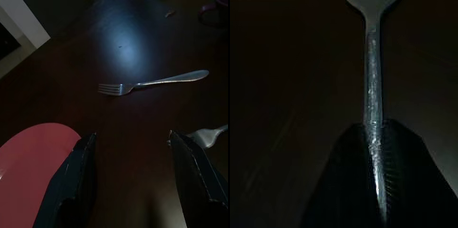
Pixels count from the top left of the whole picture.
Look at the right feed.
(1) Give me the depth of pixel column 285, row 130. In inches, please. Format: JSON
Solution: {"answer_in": 3.9}
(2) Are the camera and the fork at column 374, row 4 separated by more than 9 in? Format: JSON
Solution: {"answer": false}
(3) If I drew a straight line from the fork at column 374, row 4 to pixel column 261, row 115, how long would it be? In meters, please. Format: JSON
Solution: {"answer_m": 0.045}
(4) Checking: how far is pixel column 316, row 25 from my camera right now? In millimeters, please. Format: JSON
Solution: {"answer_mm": 108}
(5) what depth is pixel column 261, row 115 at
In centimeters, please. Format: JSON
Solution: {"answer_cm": 10.4}
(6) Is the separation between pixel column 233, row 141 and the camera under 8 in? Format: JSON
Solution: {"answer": true}
